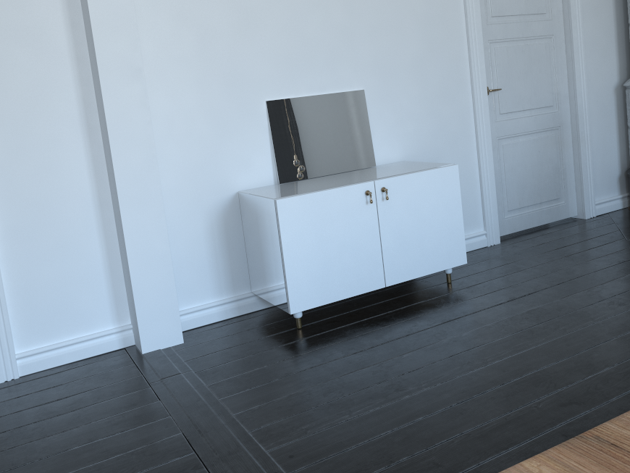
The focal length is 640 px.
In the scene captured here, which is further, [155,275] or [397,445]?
[155,275]

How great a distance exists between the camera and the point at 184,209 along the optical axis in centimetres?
362

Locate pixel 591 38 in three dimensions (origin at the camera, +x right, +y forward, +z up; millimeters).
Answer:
(2214, 4962, 1585)

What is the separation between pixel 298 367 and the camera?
9.97ft

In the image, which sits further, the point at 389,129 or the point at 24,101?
the point at 389,129

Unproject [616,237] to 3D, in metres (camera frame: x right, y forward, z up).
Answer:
(2.13, 4.51, -0.01)

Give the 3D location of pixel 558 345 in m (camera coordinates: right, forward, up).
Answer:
(1.10, 2.93, -0.48)

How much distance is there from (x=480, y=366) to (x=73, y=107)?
2363 millimetres

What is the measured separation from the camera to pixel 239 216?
379 cm

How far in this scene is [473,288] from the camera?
12.5ft

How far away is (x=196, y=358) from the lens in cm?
330

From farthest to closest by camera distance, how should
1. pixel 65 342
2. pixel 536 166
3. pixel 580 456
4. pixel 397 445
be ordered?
pixel 536 166, pixel 65 342, pixel 397 445, pixel 580 456

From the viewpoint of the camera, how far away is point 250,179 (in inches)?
149

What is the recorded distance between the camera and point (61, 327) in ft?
11.2

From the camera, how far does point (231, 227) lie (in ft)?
12.4

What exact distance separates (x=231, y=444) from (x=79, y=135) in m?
1.81

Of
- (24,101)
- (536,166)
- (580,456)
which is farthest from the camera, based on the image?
(536,166)

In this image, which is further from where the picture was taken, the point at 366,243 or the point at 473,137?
the point at 473,137

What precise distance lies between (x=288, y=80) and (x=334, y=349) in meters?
1.64

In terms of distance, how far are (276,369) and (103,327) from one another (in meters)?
1.07

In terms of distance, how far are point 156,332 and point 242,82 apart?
148 centimetres

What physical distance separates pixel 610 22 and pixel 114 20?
3.99 metres

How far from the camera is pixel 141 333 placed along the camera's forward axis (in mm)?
3412
